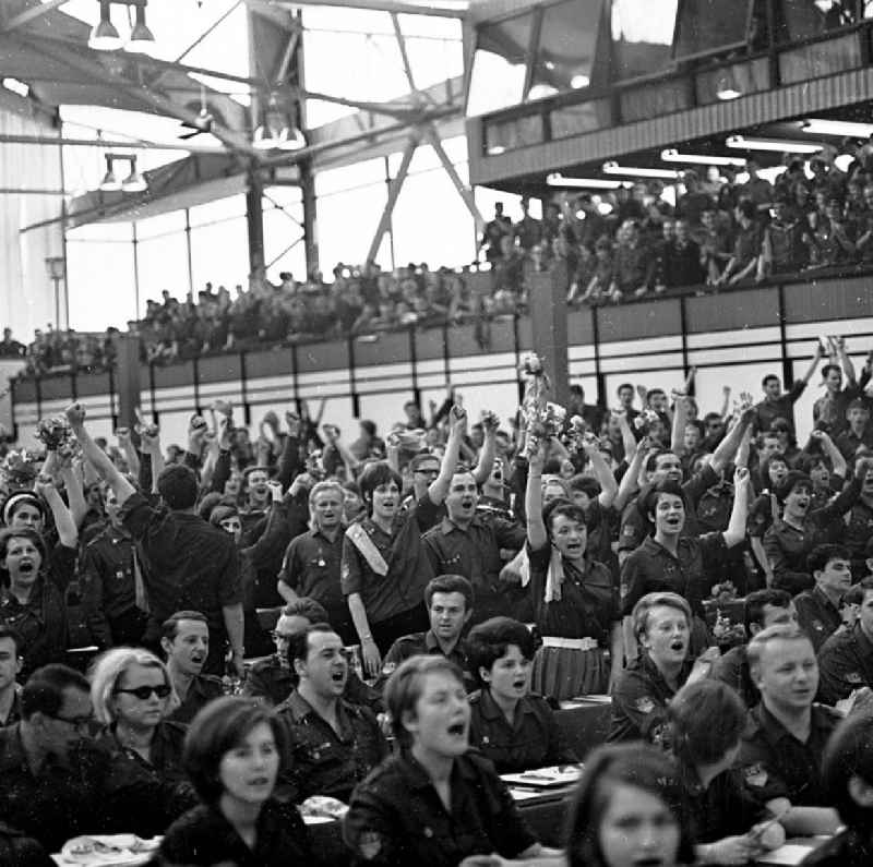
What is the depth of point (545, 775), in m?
6.574
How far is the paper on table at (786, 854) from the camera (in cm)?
543.0
